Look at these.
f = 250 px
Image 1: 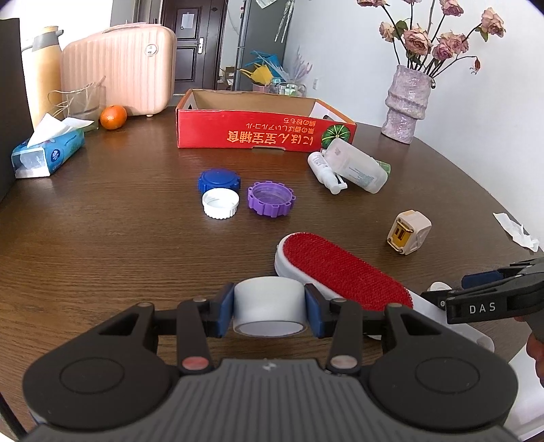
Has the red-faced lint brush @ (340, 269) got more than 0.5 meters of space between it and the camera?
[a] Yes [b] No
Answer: b
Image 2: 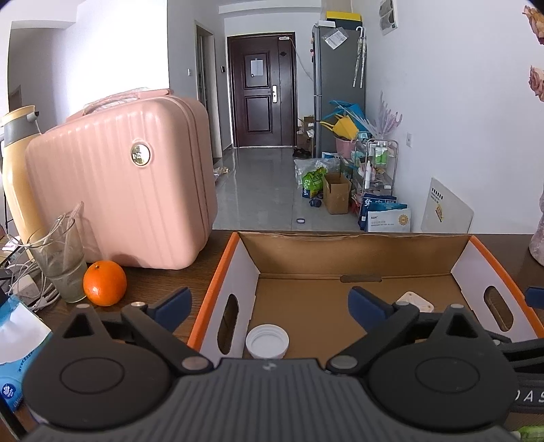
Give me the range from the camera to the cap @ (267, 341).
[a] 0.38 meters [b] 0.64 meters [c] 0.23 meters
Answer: c
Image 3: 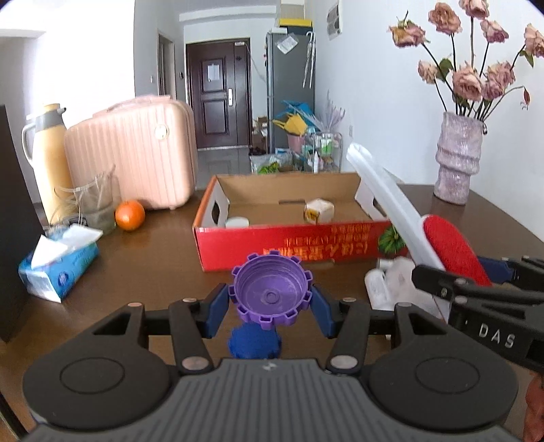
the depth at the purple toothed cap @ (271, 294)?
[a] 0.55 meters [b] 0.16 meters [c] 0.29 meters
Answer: b
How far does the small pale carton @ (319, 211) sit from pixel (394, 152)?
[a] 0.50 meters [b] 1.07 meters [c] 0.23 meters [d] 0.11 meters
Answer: b
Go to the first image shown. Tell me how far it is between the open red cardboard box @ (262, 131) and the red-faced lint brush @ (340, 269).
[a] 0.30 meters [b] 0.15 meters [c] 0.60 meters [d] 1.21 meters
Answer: a
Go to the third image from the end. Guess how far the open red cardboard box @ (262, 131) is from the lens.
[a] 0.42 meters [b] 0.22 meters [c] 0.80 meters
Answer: a
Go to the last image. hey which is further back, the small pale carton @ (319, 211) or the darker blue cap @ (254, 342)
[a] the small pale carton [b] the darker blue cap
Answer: a
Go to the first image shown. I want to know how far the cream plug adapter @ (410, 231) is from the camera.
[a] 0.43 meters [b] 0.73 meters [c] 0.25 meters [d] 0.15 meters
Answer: c
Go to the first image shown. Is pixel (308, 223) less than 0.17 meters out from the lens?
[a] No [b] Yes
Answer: a
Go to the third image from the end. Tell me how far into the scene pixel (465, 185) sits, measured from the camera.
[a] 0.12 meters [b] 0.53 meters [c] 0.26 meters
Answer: b
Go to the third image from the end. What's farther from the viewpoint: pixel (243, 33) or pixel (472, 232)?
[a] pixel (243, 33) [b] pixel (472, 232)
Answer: a
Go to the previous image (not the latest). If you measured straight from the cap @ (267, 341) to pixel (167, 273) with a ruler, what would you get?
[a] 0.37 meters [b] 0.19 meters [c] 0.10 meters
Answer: b
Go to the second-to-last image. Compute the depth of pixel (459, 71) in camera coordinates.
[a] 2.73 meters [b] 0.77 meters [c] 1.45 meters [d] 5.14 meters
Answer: b
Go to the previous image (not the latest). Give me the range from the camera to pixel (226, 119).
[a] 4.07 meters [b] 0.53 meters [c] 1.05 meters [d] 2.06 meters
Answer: a
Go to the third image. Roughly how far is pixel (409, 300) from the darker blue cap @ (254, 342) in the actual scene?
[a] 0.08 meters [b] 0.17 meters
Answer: b
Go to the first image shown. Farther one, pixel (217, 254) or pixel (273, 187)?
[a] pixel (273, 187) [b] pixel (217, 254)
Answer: a
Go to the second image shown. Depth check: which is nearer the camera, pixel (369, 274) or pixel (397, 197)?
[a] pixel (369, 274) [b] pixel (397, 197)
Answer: a
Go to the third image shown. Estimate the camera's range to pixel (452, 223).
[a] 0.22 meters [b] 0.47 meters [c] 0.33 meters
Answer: b
